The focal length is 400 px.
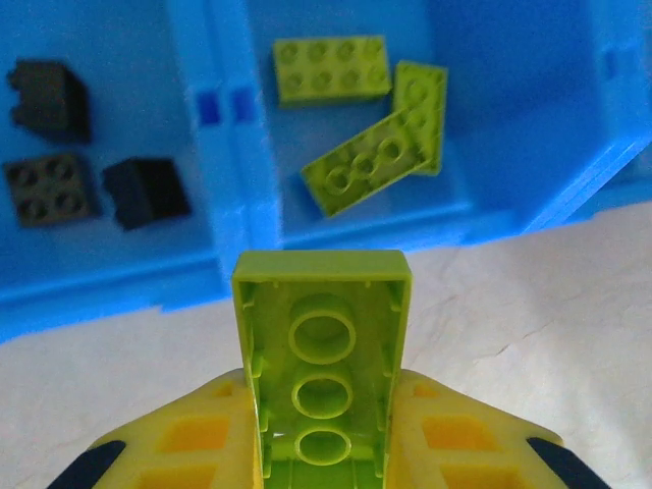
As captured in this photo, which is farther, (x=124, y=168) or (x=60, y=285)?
(x=60, y=285)

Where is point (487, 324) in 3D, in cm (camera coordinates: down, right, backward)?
(5.4, 11.4, -27.2)

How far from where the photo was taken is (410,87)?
0.778 feet

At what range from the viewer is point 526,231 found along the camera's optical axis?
20.8 cm

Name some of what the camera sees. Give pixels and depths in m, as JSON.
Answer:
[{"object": "green bricks", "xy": [331, 69], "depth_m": 0.220}]

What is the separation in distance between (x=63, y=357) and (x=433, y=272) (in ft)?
0.73

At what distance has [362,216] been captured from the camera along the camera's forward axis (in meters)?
0.24

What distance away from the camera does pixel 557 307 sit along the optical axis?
0.936 ft

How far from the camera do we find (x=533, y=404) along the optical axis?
0.28 meters

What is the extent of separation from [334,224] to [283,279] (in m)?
0.17

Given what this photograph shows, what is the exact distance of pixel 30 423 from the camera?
210 mm

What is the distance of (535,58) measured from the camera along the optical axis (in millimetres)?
174

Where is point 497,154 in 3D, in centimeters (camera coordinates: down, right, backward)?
(-4.8, 9.3, -20.9)

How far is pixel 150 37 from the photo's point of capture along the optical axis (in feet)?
0.71

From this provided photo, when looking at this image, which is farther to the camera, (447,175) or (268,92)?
(447,175)

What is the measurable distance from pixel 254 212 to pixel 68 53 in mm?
165

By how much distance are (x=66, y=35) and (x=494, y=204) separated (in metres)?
0.24

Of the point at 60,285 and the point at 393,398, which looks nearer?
the point at 393,398
